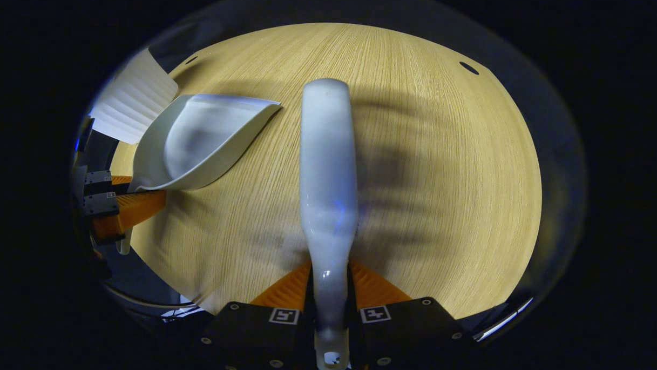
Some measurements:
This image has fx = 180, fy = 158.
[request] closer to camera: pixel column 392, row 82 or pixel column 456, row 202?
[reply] pixel column 456, row 202
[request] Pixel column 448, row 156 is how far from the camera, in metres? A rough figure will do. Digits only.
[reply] 0.14
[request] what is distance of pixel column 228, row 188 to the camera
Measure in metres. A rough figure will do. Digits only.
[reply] 0.15
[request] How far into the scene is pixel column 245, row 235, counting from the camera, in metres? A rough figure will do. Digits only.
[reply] 0.14
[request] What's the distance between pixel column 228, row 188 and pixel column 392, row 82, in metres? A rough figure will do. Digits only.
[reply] 0.22
